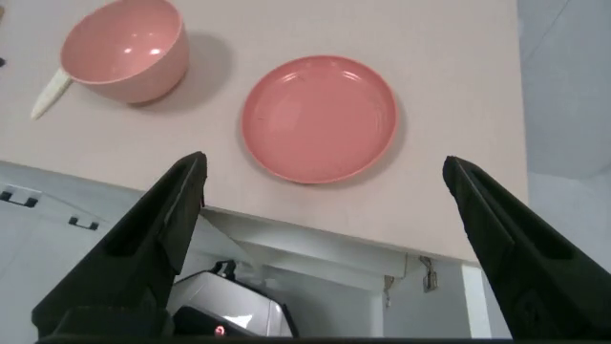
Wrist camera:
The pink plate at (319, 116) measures 170 mm across.
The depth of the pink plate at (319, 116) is 365 mm.
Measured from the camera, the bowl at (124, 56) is 410 mm away.
